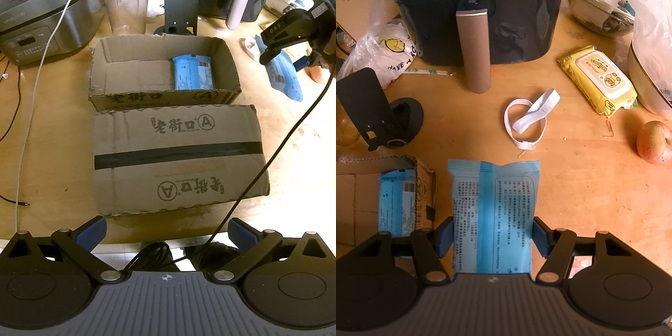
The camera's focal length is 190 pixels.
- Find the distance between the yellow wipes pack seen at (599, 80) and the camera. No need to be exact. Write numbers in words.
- two hundred sixty-one millimetres
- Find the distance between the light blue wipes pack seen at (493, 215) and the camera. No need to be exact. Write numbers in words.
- one hundred twenty millimetres
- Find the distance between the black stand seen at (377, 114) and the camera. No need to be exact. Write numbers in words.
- one hundred ninety-three millimetres
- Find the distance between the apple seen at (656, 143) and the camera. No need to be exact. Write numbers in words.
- two hundred twenty-four millimetres
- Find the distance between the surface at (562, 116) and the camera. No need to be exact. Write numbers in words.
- two hundred eighty-seven millimetres
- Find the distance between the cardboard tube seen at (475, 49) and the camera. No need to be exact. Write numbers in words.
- one hundred seventy-nine millimetres
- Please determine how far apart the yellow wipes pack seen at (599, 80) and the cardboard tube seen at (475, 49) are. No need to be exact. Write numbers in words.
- two hundred three millimetres
